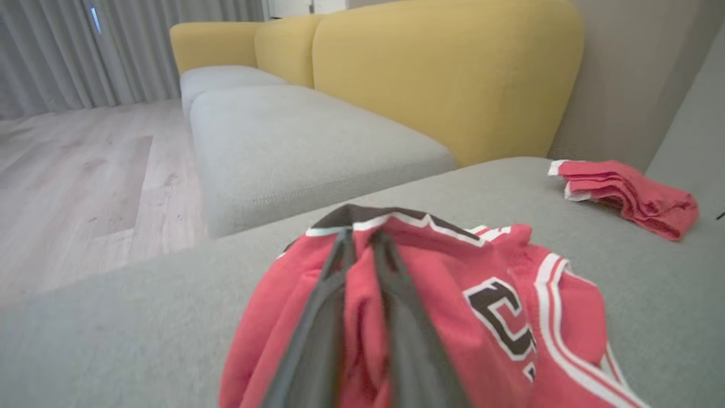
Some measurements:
What's the distance from my viewpoint to the spot at x=169, y=106? Say it as you would aloud.

Two thousand four hundred ninety-nine millimetres

What's the distance from my viewpoint to the spot at x=610, y=280? Say it as you would aloud.

Two hundred fifty-two millimetres

What's the distance from my viewpoint to the spot at x=266, y=256? Say it as you would aloud.

Two hundred seventy-nine millimetres

What's the distance from my viewpoint to the spot at x=82, y=156? Say it as you would aloud.

One thousand four hundred eighty-nine millimetres

What's the distance from my viewpoint to the spot at x=341, y=92? Say it as you would aloud.

One thousand two hundred six millimetres

What's the distance from my viewpoint to the spot at x=376, y=122? Say it as you would aloud.

Eight hundred two millimetres

How far is the spot at x=217, y=305 away from the spot at x=82, y=156? Say it as you would aloud.

One thousand nine hundred seventy-three millimetres

